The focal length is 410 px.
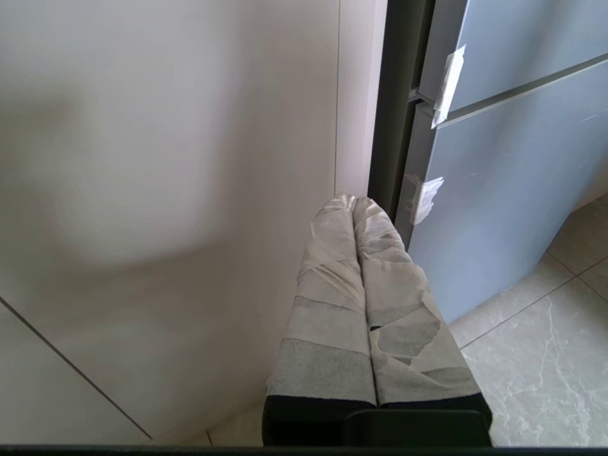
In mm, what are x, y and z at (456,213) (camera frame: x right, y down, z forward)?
(265, -24, 709)

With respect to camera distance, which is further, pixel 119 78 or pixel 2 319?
pixel 2 319

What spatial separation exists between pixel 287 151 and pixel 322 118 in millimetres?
60

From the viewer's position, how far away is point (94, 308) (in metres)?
0.515

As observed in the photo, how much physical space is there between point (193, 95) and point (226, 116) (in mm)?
44

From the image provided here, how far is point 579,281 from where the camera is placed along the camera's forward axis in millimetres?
1268

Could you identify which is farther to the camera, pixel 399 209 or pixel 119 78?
pixel 399 209

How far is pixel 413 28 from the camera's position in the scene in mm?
489

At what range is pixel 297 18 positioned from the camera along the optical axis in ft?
1.363

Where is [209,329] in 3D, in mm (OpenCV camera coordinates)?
(-156, 168, 685)

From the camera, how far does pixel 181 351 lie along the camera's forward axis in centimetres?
68.3

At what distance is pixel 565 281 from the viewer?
49.99 inches

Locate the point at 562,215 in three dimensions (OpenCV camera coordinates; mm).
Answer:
(668, -32, 1038)

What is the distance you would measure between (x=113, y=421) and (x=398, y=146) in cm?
65.5

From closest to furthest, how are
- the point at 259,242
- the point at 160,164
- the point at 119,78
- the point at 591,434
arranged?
the point at 119,78 → the point at 160,164 → the point at 259,242 → the point at 591,434

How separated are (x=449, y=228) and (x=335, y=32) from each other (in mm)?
423

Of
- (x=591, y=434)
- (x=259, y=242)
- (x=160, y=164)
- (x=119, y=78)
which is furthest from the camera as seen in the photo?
(x=591, y=434)

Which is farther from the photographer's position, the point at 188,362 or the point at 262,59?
the point at 188,362

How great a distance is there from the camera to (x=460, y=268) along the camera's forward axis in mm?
900

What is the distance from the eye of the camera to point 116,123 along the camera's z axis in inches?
15.15

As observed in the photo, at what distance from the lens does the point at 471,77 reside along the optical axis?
50.2 centimetres

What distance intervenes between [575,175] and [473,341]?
0.531 m

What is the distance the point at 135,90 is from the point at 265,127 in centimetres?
14.9
